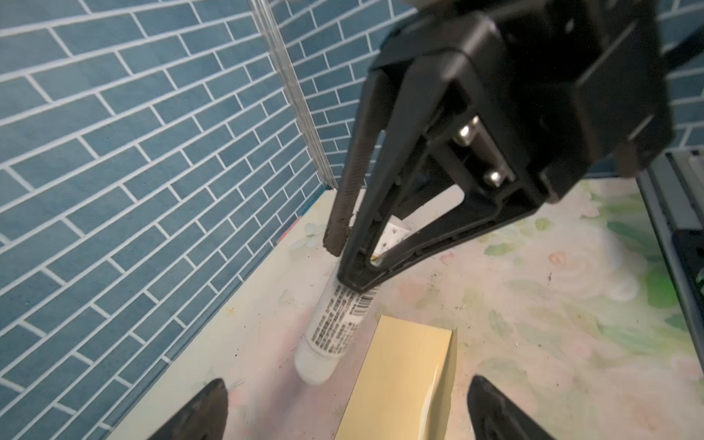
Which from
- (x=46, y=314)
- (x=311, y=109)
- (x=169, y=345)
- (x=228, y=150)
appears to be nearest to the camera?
(x=46, y=314)

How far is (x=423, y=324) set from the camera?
377mm

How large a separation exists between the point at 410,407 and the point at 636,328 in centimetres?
27.5

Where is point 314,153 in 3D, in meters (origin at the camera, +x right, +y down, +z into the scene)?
(-0.123, -0.195, 0.840)

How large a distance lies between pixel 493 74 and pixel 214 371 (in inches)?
21.36

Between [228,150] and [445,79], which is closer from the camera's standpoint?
[445,79]

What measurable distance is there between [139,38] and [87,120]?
0.557 ft

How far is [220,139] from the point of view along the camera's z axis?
592mm

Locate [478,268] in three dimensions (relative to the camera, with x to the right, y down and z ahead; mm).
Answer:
(210, 78, 425)

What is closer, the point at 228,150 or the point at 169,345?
the point at 169,345

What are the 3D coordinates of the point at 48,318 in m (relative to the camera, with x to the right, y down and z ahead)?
(-0.473, 0.141, 0.372)

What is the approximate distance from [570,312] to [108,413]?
0.766m

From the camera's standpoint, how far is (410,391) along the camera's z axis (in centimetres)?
31.2

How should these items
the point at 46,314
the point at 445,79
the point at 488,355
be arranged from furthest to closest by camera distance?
the point at 46,314
the point at 488,355
the point at 445,79

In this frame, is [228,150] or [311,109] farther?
[311,109]

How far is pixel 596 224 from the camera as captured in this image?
0.421 m

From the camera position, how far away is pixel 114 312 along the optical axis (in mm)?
436

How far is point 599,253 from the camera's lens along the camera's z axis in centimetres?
38.0

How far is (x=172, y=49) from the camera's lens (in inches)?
20.26

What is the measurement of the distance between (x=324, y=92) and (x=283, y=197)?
0.976ft

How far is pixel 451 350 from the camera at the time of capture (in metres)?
0.336

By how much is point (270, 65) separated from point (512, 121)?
0.765 m

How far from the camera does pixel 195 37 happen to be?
1.805 ft
